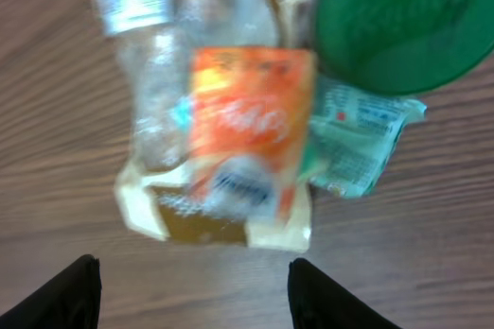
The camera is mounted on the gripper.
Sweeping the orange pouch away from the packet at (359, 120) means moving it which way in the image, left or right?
Left

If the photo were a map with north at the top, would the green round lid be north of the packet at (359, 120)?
Yes

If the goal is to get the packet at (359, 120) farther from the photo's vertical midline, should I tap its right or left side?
Left

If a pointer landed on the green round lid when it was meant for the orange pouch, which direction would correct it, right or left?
Left

